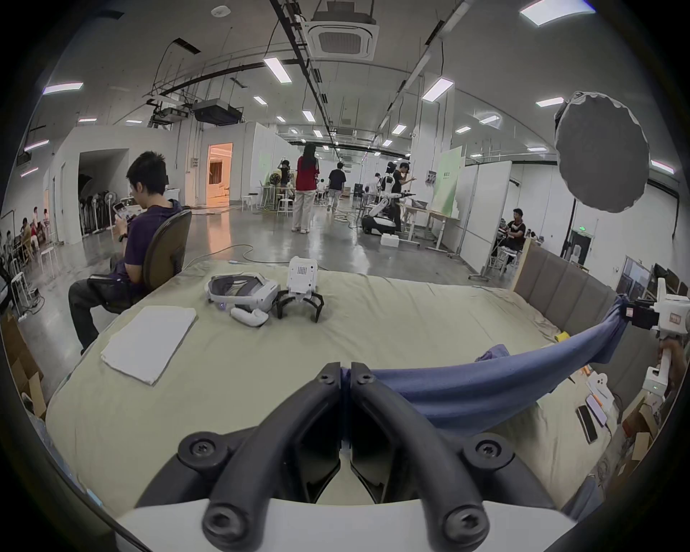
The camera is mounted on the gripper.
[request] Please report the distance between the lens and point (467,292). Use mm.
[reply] Roughly 999 mm
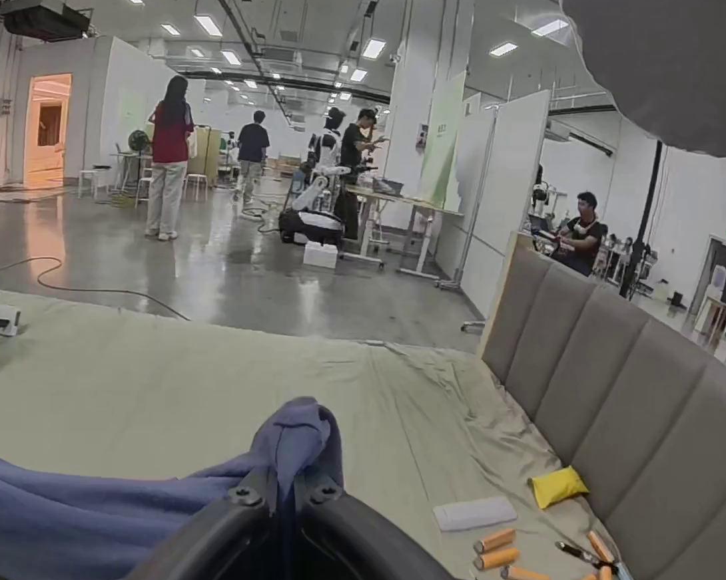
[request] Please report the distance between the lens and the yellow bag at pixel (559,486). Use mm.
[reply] Roughly 592 mm
